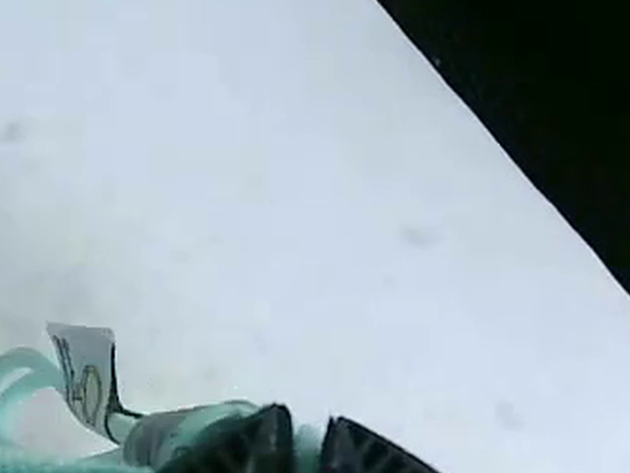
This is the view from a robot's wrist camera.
The z-distance from the camera to the point at column 629, row 142 is 773 mm.
The z-distance from the camera to the point at column 420, row 146 is 497 mm.
The z-distance from the camera to the point at column 611, row 150 is 789 mm.
The z-distance from the camera to the point at column 521, row 385 is 446 mm.
The z-distance from the camera to the point at column 274, row 439 is 126 mm.
The z-distance from the camera to the point at column 491, row 337 is 451 mm.
The picture puts the point at column 297, row 175 at a depth of 443 mm.
The segment joining the point at column 274, row 439 and the point at column 420, row 146 has a length of 386 mm.
